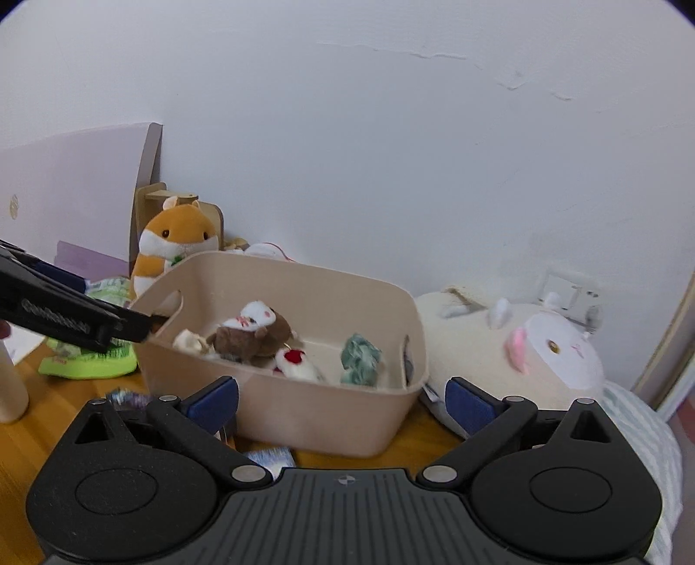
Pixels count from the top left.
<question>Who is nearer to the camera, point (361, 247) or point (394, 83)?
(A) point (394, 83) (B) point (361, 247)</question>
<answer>A</answer>
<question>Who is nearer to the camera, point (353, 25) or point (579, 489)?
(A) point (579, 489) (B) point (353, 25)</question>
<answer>A</answer>
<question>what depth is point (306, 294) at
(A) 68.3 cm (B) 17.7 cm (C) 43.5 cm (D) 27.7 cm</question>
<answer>C</answer>
